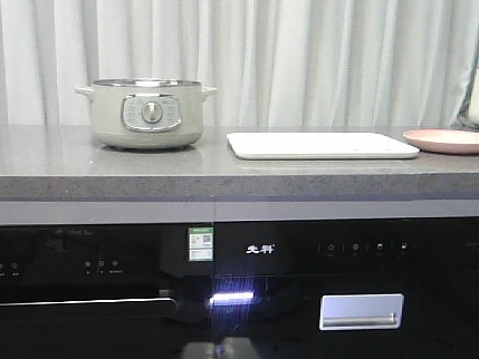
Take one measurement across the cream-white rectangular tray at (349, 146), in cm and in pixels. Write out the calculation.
Actual size ≈ 38.7 cm
Edges: (231, 146), (413, 146)
Size in the image = 413 - 231 = 182 px
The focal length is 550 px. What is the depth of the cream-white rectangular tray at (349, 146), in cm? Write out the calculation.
Depth = focal length × actual size / size in the image = 550 × 38.7 / 182 = 117.0 cm
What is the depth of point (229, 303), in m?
1.05
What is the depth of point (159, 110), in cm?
109.5
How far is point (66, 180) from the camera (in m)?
0.94
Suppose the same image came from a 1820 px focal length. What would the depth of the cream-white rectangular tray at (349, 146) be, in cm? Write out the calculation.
Depth = focal length × actual size / size in the image = 1820 × 38.7 / 182 = 387.0 cm
